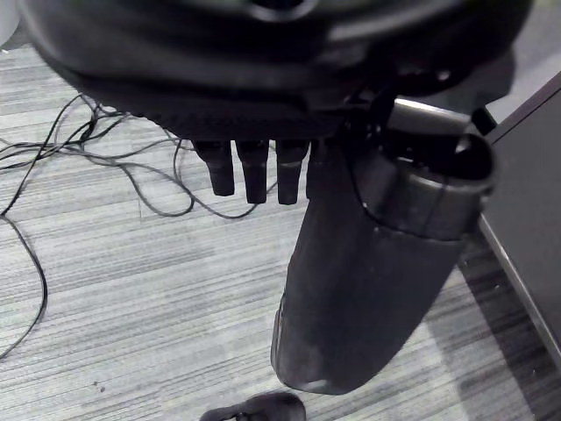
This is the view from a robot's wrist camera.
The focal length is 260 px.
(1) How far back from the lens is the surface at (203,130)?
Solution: approx. 6.5 cm
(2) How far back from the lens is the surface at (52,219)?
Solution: approx. 57.6 cm
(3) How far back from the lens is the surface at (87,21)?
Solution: approx. 3.9 cm
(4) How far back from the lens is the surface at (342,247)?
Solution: approx. 6.6 cm
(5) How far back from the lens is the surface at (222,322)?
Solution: approx. 54.7 cm
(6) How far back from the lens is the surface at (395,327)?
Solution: approx. 7.4 cm
